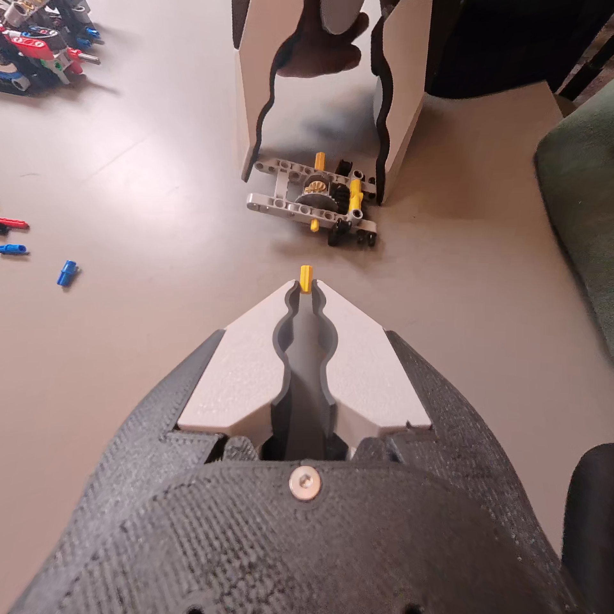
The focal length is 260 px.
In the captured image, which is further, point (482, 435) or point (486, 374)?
point (486, 374)

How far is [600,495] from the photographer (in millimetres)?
126

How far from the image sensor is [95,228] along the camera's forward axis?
0.560ft

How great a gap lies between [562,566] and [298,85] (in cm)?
36.7

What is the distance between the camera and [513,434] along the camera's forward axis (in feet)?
0.477

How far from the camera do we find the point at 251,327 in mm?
97

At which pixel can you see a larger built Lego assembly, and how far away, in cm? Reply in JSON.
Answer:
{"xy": [36, 50], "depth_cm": 18.7}

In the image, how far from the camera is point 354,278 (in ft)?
0.565

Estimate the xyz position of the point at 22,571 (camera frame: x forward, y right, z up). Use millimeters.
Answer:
(112, -124, -115)

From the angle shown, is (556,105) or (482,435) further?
(556,105)

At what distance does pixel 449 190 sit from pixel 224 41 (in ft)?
0.835

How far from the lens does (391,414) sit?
6.7cm

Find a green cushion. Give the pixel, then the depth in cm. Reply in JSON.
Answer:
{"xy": [585, 232], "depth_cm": 17.0}

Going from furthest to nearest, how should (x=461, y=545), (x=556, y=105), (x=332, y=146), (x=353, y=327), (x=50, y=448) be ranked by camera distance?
(x=556, y=105), (x=332, y=146), (x=50, y=448), (x=353, y=327), (x=461, y=545)

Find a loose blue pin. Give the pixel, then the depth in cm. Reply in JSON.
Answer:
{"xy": [67, 273], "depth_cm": 15.5}

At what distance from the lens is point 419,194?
20.0 centimetres

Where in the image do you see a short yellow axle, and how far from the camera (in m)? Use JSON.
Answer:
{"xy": [305, 278], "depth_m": 0.147}

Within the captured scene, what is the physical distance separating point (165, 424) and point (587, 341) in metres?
0.242

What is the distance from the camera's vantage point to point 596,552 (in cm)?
11.8

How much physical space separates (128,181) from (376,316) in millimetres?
199

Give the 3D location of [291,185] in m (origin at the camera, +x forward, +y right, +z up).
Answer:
(0.194, -0.011, 0.091)
